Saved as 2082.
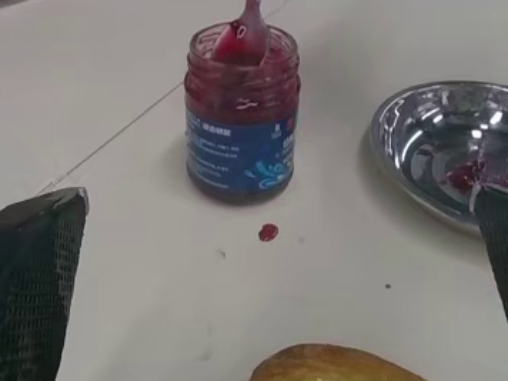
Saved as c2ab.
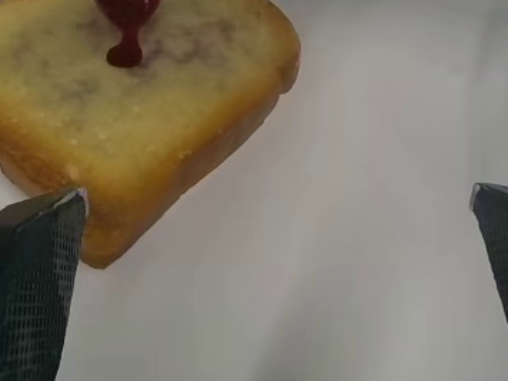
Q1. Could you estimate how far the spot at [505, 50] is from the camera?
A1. Approx. 30.7 cm.

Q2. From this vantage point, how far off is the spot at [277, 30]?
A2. Approx. 23.9 cm.

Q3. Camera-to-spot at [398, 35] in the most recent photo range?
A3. Approx. 29.2 cm.

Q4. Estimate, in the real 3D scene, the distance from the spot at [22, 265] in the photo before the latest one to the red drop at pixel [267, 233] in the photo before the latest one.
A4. Approx. 21.8 cm.

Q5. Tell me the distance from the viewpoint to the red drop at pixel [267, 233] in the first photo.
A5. Approx. 28.6 cm.

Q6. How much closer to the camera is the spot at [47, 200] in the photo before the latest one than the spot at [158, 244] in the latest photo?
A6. 9.9 cm.

